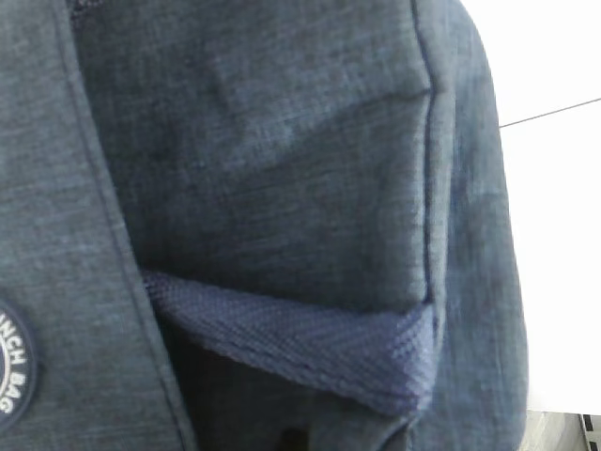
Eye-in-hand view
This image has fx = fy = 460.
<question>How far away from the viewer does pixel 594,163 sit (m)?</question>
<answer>0.57 metres</answer>
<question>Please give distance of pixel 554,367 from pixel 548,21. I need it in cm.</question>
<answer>45 centimetres</answer>
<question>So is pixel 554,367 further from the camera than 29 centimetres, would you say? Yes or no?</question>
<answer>yes</answer>
